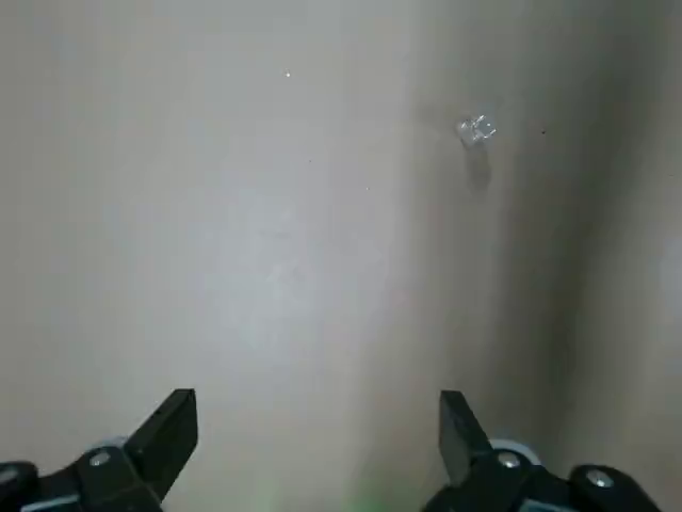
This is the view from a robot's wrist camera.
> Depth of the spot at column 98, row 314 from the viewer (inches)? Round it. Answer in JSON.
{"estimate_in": 24}
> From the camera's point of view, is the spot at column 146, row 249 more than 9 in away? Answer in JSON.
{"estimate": true}
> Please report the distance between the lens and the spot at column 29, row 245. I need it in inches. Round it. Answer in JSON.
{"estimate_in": 23}
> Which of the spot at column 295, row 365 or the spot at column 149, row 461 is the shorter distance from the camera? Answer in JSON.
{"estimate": "spot at column 149, row 461"}
